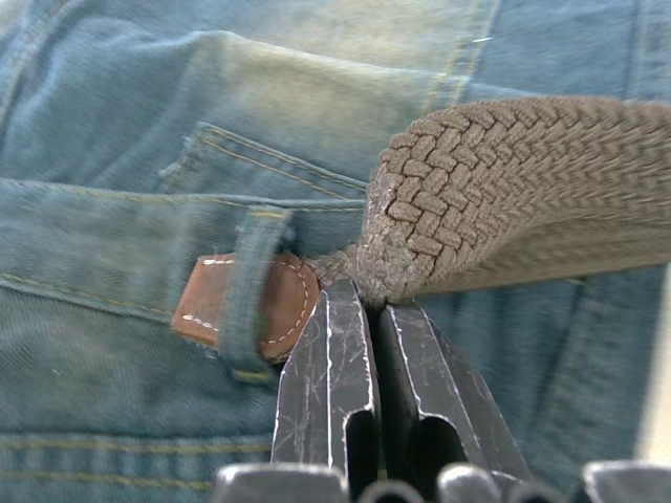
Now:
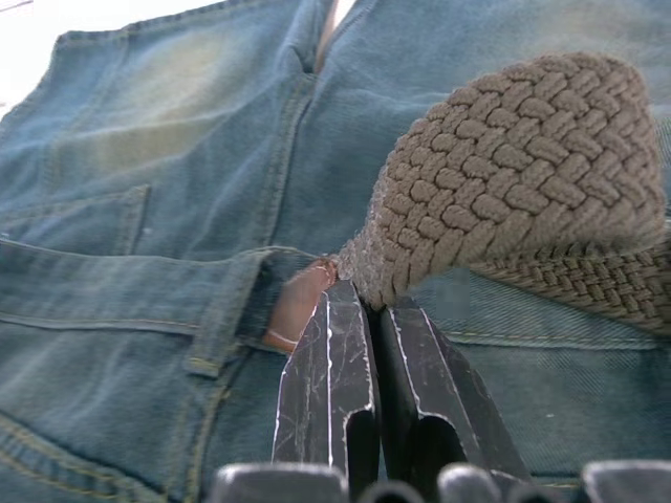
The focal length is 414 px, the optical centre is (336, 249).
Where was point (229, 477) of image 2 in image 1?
on the gripper
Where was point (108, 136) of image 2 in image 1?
out of view
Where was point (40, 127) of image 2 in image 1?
out of view
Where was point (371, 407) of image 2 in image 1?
on the gripper
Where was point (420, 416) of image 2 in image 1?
on the gripper
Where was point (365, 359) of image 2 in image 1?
on the gripper
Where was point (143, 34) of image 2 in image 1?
out of view
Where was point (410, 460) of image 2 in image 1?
on the gripper
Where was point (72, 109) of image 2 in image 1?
out of view
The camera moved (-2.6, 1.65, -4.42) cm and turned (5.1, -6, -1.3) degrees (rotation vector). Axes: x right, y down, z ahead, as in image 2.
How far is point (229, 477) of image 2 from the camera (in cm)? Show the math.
Same point in image 1: it moves with the camera, so can't triangulate
Depth ≈ 4.7 cm
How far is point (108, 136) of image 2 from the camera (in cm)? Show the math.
Same point in image 1: out of view, so can't triangulate
Depth ≈ 27.4 cm
